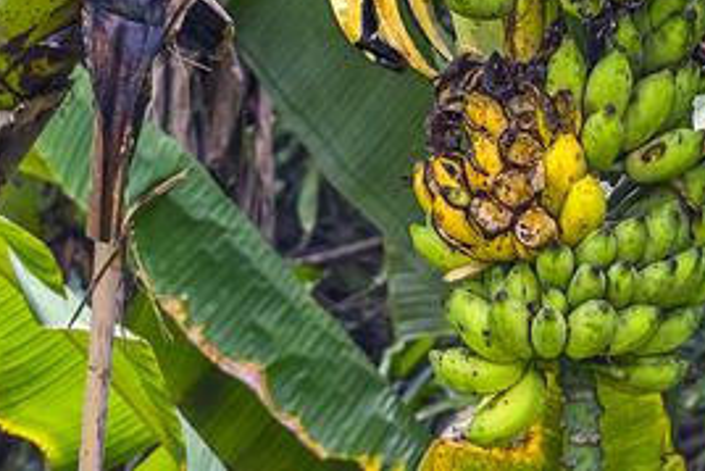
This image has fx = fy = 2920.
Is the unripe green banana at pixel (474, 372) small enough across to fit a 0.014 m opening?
No.
